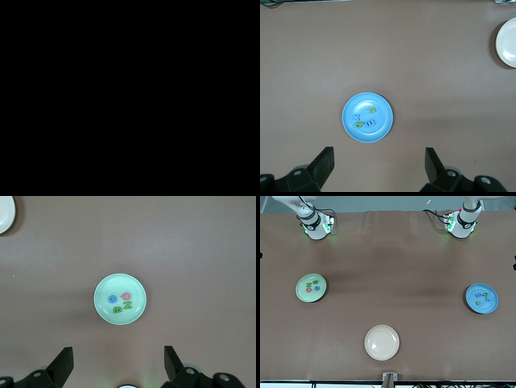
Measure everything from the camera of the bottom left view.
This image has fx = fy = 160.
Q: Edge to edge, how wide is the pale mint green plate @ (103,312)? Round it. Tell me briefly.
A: Maybe 20 cm.
